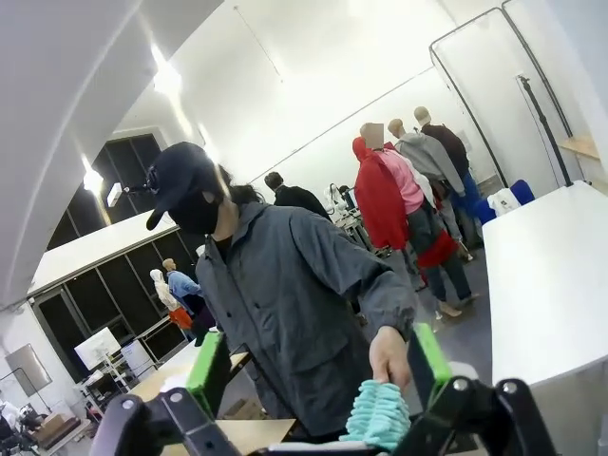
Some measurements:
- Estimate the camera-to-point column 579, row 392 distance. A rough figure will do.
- About 3 ft.
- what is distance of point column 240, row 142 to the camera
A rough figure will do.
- About 18 ft.
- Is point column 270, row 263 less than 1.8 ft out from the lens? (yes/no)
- No.
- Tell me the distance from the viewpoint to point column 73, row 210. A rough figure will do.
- About 17 ft.
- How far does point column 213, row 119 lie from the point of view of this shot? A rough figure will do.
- About 18 ft.
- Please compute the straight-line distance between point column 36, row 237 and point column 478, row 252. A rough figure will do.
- About 16 ft.
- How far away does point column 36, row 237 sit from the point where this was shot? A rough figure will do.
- About 10 ft.
